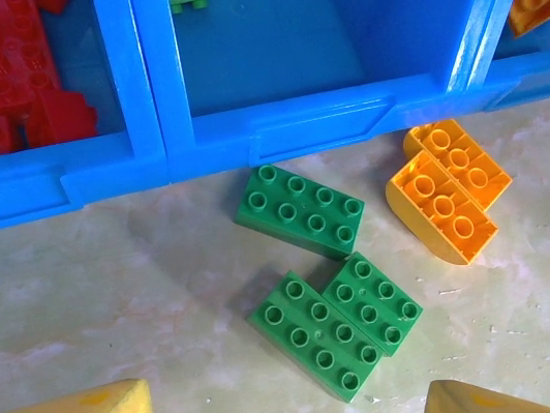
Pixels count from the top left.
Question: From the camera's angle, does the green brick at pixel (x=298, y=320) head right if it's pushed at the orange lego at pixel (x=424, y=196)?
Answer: Yes

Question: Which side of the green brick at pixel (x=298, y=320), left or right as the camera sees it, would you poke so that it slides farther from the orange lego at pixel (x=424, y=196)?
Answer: Right

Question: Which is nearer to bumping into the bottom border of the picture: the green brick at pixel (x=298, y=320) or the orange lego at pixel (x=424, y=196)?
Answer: The green brick

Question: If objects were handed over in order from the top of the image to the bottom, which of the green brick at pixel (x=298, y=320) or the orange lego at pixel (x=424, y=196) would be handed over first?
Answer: The orange lego

